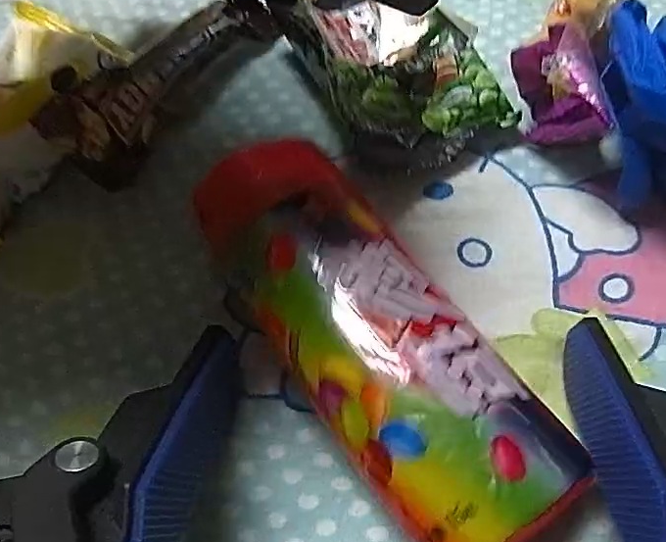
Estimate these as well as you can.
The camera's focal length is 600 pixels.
depth reading for the yellow-and-white bag:
147 mm.
depth reading for the brown bar wrapper located at <139, 86>:
153 mm.
distance from camera to the spot at <361, 29>:
155 mm.
the spot at <437, 511> camera depth:
88 mm.
distance from camera to the red-capped candy tube located at <394, 363>:
96 mm.
